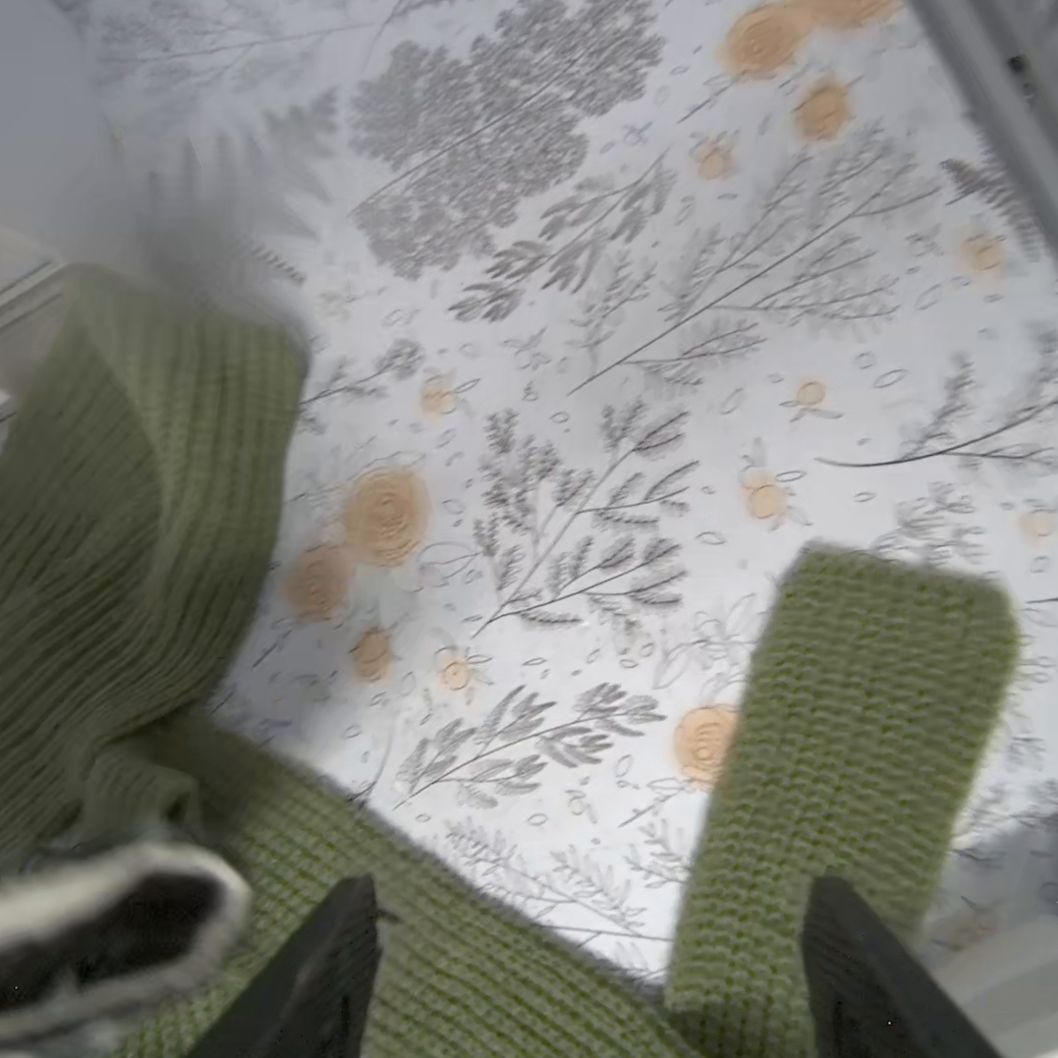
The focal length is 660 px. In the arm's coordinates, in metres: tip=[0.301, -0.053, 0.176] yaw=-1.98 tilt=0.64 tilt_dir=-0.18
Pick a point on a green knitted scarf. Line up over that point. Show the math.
Green knitted scarf: pixel (62, 601)
Going straight down, the gripper lands at: (663, 753)
Gap right in the image ≈ -0.278 m
Gap up in the image ≈ 0.054 m
Image right, in the arm's axes = (cos(yaw), sin(yaw)) = (cos(-1.98), sin(-1.98)) = (-0.398, -0.917)
Image up, in the arm's axes = (-sin(yaw), cos(yaw)) = (0.917, -0.398)
Move = gap right · image right + gap up · image up = -0.278 · (-0.398, -0.917) + 0.054 · (0.917, -0.398) = (0.160, 0.233) m
Target = tip + move = (0.301, -0.053) + (0.160, 0.233) = (0.461, 0.180) m
Length of the move = √(0.160² + 0.233²) = 0.283 m
Already lined up (within 0.02 m)? 0.283 ≥ 0.02, so no
